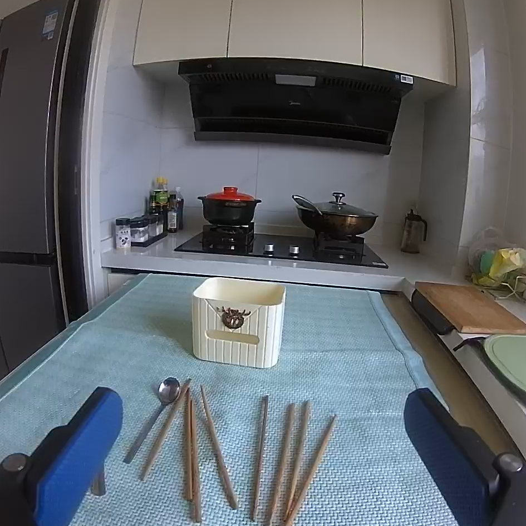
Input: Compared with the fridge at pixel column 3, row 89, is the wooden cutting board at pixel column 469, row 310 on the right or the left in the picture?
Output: Right
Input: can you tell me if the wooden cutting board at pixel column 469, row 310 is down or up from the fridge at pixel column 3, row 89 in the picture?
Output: Down
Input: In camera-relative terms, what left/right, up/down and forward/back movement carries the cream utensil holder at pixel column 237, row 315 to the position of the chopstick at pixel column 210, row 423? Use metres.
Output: Left by 0.031 meters, down by 0.143 meters, back by 0.139 meters
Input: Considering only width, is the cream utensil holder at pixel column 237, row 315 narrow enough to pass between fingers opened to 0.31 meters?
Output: Yes
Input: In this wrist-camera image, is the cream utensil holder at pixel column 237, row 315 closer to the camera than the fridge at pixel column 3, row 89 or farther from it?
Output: Closer
